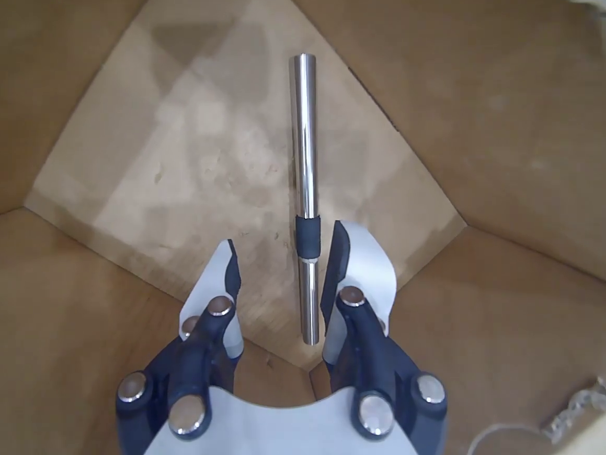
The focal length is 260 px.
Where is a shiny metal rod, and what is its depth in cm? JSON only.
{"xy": [305, 153], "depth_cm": 17.6}
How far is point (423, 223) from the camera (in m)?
0.23
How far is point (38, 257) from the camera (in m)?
0.15
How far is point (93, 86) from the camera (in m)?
0.15
